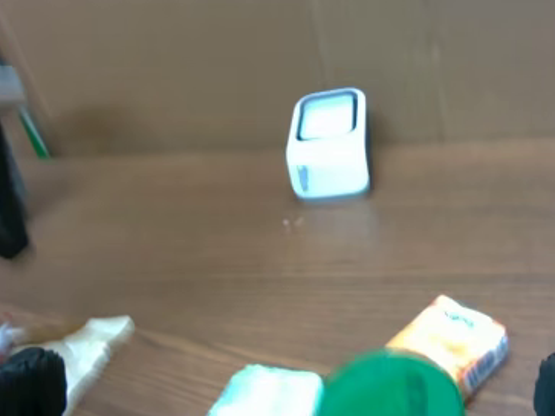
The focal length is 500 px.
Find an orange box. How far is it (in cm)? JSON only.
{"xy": [450, 334], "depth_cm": 31.7}
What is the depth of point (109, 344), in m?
0.42
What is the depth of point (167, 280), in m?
0.50
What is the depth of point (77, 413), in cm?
36.6
